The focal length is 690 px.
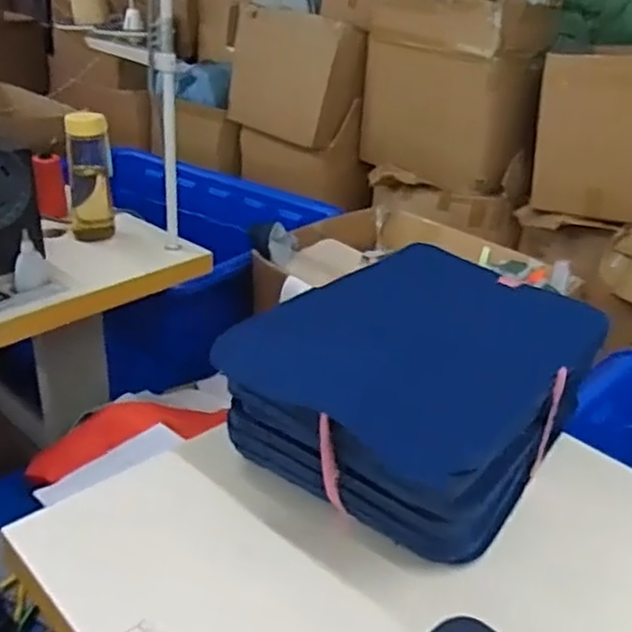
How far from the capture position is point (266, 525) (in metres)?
0.61

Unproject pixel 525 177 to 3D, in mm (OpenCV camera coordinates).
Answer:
(750, -495, 2430)

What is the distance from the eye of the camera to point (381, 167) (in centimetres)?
262.2

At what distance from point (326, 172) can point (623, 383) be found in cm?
192.2

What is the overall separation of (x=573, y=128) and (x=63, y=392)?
1.83 m

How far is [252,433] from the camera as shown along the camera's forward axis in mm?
657

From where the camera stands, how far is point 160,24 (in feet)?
3.32

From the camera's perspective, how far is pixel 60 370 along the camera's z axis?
119.0 cm

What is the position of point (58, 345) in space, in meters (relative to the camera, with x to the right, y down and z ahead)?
(-0.432, 0.048, 1.162)

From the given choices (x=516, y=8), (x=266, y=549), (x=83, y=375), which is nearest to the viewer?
(x=266, y=549)

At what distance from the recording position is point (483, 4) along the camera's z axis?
88.16 inches

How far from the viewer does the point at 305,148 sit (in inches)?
110.51

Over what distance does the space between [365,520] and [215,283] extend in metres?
0.87

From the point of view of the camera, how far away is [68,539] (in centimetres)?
57.7

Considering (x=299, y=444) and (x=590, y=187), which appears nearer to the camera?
(x=299, y=444)

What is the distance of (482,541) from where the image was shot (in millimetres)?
593

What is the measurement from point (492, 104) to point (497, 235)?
473 millimetres

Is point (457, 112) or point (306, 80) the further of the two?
point (306, 80)

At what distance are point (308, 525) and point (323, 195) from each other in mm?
2426

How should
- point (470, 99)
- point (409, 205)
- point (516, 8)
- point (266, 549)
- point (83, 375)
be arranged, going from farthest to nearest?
point (409, 205) → point (470, 99) → point (516, 8) → point (83, 375) → point (266, 549)

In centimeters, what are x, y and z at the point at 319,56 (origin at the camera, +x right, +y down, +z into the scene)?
(1.3, -103.0, 270.3)

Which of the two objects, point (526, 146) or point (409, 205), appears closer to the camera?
point (526, 146)

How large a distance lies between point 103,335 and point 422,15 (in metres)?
1.78
